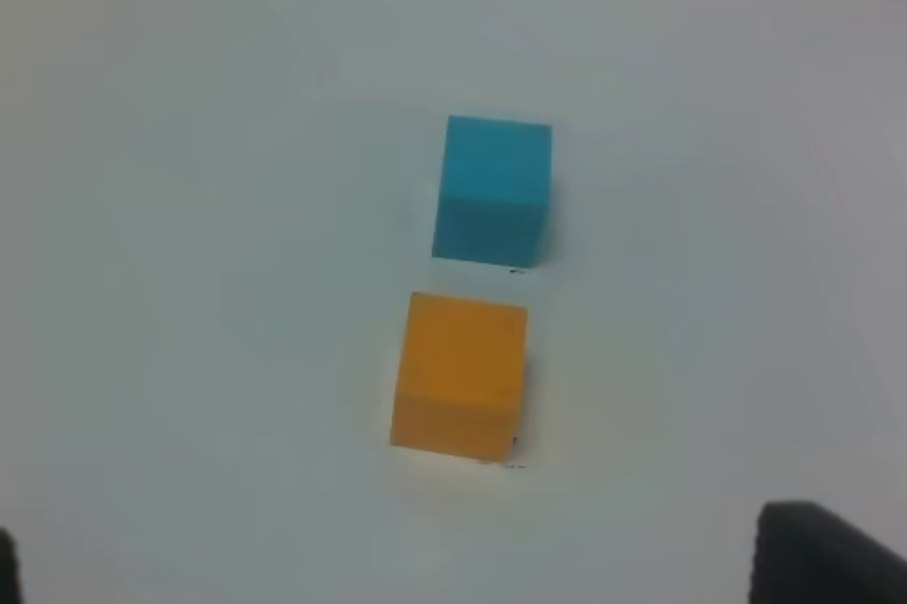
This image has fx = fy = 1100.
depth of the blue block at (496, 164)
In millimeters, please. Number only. 399
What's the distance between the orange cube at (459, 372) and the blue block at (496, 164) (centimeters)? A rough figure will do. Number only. 9
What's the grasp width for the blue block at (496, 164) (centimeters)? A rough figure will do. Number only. 4
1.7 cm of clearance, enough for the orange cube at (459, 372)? no
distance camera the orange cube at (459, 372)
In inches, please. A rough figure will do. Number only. 14
